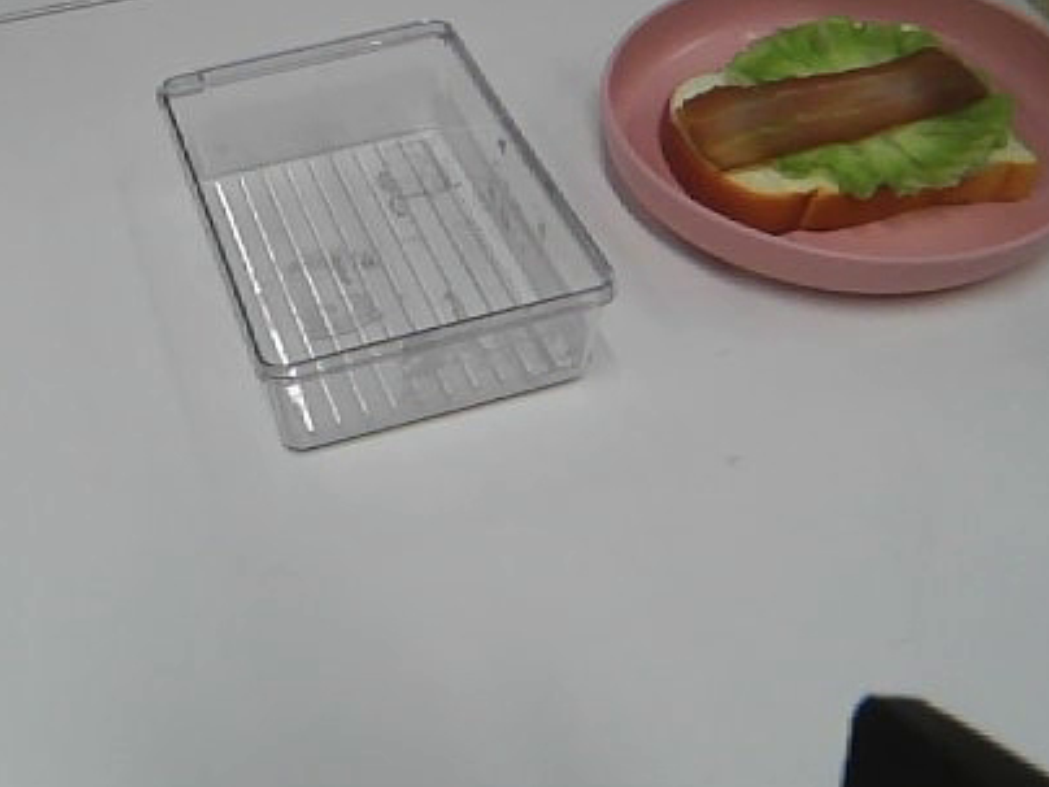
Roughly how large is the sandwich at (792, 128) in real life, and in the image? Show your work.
Actual size ≈ 14.2 cm
Edge pixels: (662, 149), (1005, 96)
Apparent size = √((1005 − 662)² + (149 − 96)²) = 347 px
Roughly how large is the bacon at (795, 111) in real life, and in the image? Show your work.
Actual size ≈ 12.5 cm
Edge pixels: (688, 137), (969, 70)
Apparent size = √((969 − 688)² + (137 − 70)²) = 289 px
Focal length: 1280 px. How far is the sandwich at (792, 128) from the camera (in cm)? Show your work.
Depth = focal length × actual size ÷ apparent size = 1280 × 14.2 ÷ 347 = 52.4 cm
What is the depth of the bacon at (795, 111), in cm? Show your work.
Depth = focal length × actual size ÷ apparent size = 1280 × 12.5 ÷ 289 = 55.4 cm
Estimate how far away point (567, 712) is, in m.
0.399
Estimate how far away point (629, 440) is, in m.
0.472
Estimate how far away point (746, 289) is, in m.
0.521
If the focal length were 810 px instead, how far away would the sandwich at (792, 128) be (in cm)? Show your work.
Depth = focal length × actual size ÷ apparent size = 810 × 14.2 ÷ 347 = 33.1 cm
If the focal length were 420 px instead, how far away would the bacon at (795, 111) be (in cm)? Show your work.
Depth = focal length × actual size ÷ apparent size = 420 × 12.5 ÷ 289 = 18.2 cm
